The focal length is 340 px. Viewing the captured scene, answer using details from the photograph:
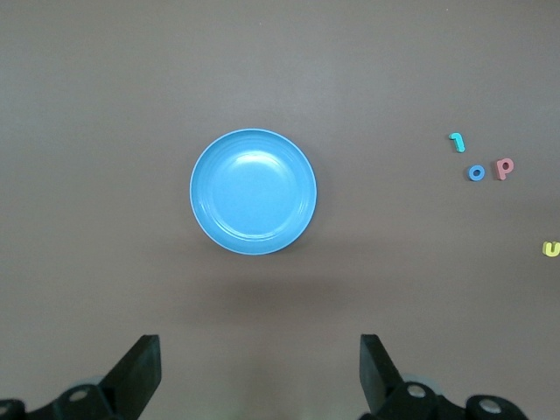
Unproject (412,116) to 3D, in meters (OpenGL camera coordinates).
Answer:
(0.205, 0.153, -0.532)

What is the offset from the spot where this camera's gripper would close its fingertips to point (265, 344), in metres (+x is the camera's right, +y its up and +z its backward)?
(-0.020, -0.166, -0.428)

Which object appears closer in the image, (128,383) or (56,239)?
(128,383)

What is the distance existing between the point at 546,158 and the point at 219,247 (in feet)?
1.804

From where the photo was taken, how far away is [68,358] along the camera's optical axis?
0.599 meters

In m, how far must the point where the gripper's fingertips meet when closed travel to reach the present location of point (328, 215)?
0.406

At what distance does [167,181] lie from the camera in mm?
551

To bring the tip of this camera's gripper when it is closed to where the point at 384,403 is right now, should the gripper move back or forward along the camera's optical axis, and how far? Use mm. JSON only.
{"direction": "back", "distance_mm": 54}

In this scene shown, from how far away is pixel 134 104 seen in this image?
533 millimetres

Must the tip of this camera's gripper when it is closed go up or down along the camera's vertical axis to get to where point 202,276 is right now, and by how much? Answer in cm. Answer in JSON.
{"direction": "down", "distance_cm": 4.3}

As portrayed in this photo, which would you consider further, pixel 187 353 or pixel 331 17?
pixel 187 353

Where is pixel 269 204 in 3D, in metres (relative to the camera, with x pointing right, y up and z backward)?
(-0.022, 0.015, -0.548)

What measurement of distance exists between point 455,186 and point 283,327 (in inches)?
14.64

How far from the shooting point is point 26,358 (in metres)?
0.600

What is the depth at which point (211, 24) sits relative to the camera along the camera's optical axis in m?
0.514

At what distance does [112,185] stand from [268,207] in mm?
258

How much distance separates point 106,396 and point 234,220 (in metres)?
0.445

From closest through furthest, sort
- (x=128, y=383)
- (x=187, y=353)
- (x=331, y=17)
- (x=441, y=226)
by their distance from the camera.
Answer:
1. (x=128, y=383)
2. (x=331, y=17)
3. (x=441, y=226)
4. (x=187, y=353)

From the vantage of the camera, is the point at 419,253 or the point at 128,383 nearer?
the point at 128,383

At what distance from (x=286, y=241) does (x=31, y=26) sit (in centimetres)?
51.2

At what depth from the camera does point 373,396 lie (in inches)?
4.93

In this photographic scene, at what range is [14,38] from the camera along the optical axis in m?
0.520

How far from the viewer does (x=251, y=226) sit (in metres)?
0.553

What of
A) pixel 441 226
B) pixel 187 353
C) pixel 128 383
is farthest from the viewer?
pixel 187 353

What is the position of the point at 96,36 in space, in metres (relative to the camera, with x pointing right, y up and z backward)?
(-0.287, 0.274, -0.518)

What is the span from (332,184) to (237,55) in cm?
24.9

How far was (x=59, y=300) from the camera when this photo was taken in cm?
58.4
